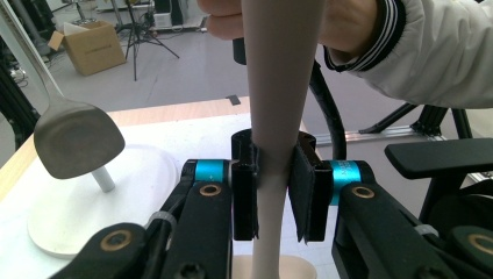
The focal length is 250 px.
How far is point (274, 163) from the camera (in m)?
0.093
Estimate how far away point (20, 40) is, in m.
0.221
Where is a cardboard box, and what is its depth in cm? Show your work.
Pixel: (93, 48)
Endpoints: (81, 33), (94, 72)
Size in the image = sqrt((94 - 81)^2 + (72 - 33)^2) = 41 px
Actual size: about 34.5 cm
Distance = focal length * actual size / size in the image = 250 * 34.5 / 41 = 210.4 cm
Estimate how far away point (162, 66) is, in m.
2.428
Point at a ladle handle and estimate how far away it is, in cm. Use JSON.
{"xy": [13, 31], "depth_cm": 21.7}
